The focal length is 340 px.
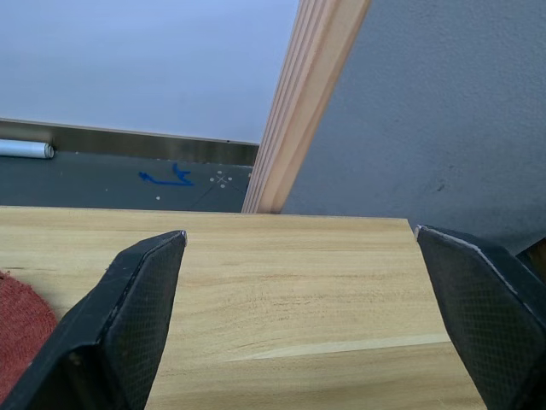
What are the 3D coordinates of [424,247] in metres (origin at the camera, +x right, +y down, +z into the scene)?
(0.047, 0.014, 0.104)

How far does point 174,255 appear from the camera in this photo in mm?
94

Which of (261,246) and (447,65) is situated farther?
(447,65)

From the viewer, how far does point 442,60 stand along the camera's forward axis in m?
0.421

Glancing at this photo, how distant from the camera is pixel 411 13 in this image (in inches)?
14.03

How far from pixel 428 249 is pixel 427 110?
45.6 cm

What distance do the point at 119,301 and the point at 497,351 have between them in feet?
0.252

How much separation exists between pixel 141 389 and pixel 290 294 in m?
0.169

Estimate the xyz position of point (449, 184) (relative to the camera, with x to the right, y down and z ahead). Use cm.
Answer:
(36.0, -3.8, 68.4)

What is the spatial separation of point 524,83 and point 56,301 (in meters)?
0.611

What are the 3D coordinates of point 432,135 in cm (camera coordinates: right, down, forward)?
(25.7, -11.0, 54.1)

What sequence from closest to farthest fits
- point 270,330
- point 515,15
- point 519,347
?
point 519,347 → point 270,330 → point 515,15

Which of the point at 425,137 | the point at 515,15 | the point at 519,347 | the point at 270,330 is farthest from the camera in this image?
the point at 425,137

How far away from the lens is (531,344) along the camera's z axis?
2.36 inches

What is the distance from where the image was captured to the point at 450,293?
0.087 metres

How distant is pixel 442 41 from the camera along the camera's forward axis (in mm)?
399

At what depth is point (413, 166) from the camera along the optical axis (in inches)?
23.84

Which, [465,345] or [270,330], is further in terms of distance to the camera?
[270,330]

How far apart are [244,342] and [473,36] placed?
1.427ft

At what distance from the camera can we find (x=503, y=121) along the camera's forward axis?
542mm

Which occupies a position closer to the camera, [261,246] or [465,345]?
[465,345]

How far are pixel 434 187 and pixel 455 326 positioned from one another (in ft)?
2.183

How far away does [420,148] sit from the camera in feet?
1.851
